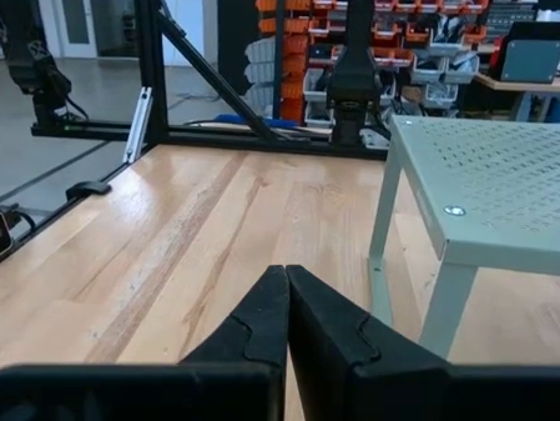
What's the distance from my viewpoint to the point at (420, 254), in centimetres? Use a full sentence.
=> Looking through the camera, the point at (420, 254) is about 45.7 cm away.
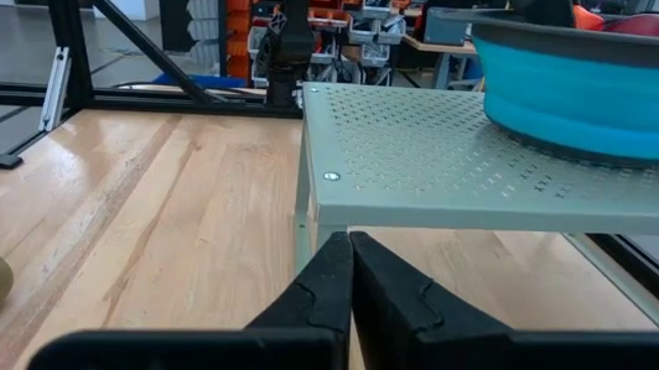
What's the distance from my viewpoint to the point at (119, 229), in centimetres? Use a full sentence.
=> Looking through the camera, the point at (119, 229) is about 40.3 cm away.
